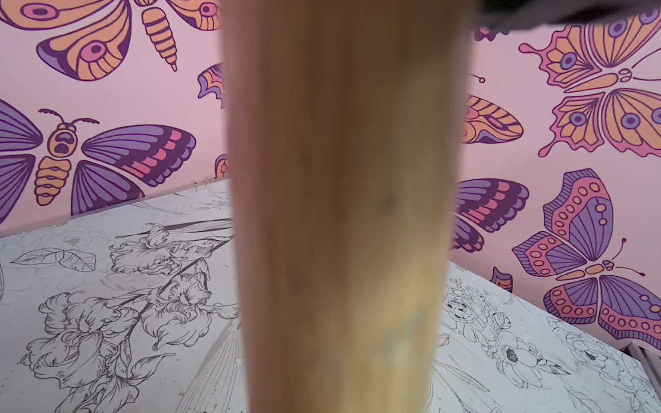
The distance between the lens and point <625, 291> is 52.3 centimetres.
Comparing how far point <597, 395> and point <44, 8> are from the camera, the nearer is point <44, 8>.
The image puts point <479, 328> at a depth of 44.7 centimetres.
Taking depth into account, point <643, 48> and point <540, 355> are 40.5 centimetres apart.
